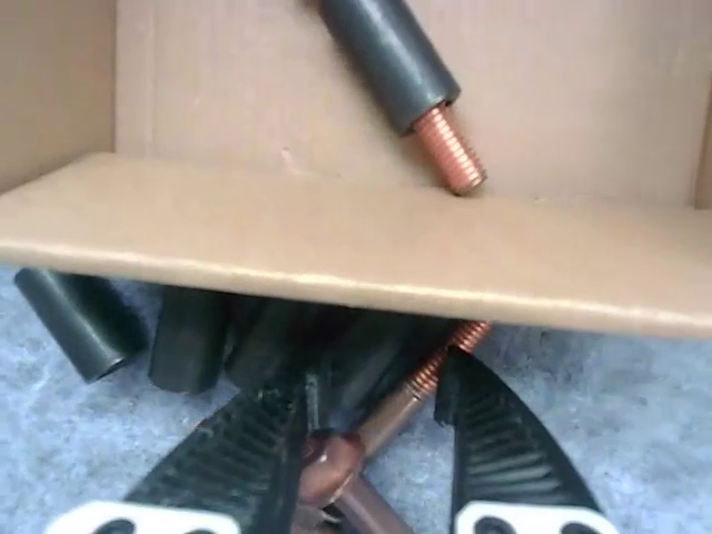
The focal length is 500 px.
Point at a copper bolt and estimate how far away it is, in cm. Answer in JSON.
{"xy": [448, 149], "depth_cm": 11.4}
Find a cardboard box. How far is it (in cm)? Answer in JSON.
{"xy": [240, 166], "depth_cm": 13.2}
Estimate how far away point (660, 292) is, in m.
0.080
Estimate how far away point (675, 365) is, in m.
0.127
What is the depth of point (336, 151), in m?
0.129
